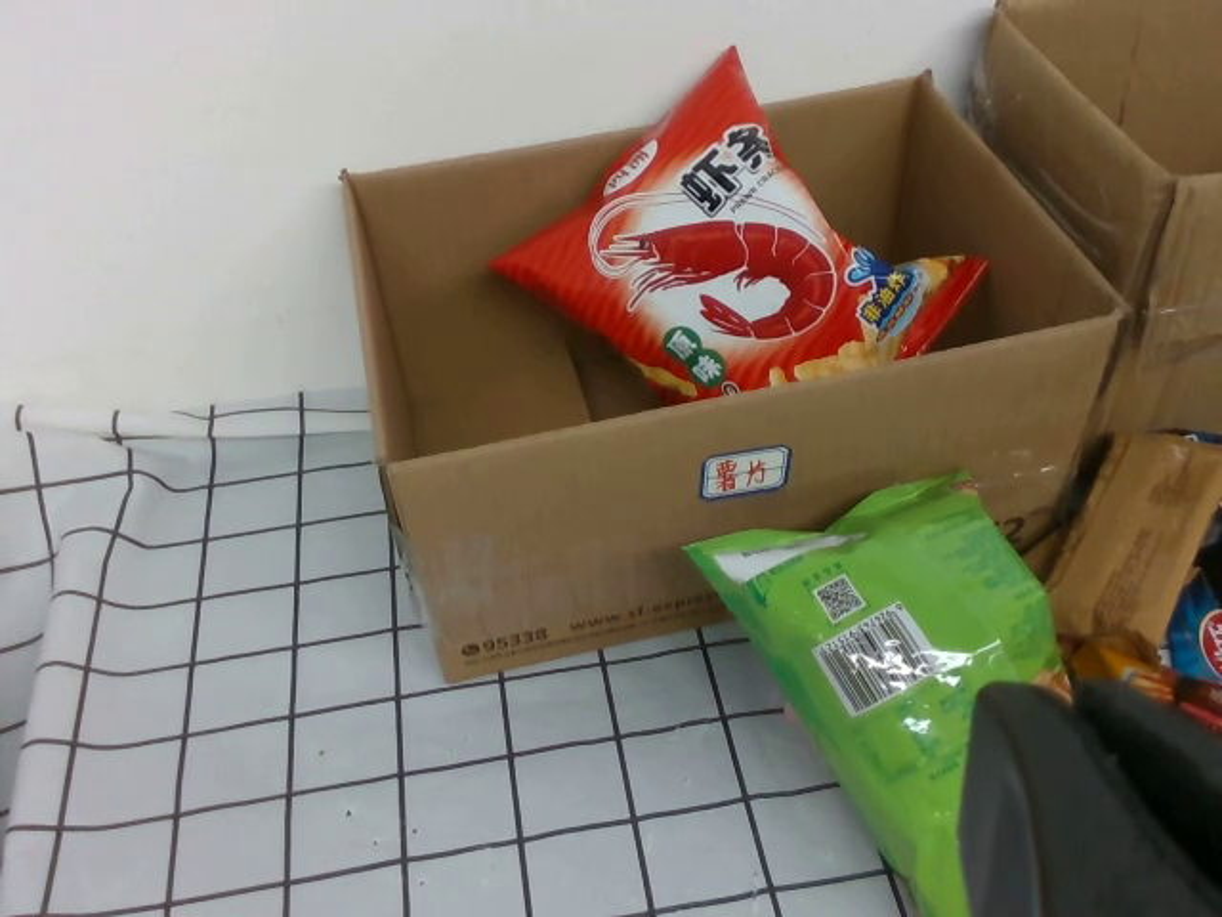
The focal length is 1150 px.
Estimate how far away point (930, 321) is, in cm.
56.3
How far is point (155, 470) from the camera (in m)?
0.640
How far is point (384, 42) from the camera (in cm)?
54.9
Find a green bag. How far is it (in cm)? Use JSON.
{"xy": [879, 652], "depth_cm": 42.5}
